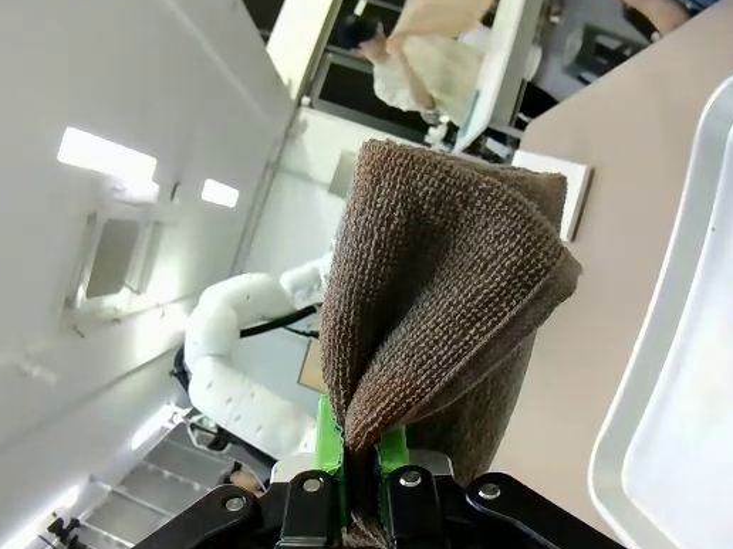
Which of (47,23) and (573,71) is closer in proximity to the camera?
(47,23)

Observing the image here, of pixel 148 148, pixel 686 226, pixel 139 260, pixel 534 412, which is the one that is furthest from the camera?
pixel 139 260

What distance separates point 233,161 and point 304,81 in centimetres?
149.1

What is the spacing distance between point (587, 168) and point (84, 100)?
7.768ft

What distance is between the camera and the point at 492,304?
0.11 m

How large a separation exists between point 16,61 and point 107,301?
181.4 centimetres

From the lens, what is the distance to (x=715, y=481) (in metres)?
0.26

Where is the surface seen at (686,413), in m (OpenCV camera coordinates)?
(0.233, 0.101, 0.317)

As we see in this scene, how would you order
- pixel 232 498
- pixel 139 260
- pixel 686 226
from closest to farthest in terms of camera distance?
pixel 232 498, pixel 686 226, pixel 139 260

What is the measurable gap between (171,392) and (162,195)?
231.8 centimetres

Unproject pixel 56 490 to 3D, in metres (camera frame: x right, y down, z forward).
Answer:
(-2.107, 1.495, 2.890)

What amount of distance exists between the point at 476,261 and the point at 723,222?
0.34 m

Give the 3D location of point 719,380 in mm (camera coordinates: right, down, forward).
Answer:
(243, 73, 294)

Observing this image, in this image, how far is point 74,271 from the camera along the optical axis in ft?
8.53

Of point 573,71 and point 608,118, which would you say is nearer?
point 608,118

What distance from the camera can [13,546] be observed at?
2.40 meters

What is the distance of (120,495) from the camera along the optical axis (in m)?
3.67

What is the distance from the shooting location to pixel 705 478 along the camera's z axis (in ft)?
0.89

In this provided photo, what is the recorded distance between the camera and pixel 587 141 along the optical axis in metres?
0.70

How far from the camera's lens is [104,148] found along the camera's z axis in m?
2.50

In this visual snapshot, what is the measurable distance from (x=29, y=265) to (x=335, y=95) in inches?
158.27

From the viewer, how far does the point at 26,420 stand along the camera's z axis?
7.934 feet

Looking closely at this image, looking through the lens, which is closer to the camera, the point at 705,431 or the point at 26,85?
the point at 705,431
